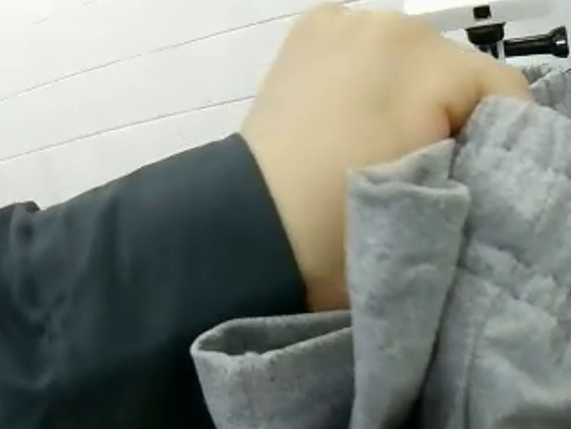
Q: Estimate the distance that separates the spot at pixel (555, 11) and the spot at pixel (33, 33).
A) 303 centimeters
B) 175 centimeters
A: B)
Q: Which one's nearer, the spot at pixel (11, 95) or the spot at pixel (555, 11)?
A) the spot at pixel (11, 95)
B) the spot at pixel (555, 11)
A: B)
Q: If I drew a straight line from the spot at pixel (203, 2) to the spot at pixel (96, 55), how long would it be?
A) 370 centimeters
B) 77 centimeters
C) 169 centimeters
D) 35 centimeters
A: D)
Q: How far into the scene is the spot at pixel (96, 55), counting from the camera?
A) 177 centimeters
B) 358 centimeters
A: A)
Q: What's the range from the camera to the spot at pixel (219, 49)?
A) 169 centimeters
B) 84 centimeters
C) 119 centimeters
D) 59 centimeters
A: A)
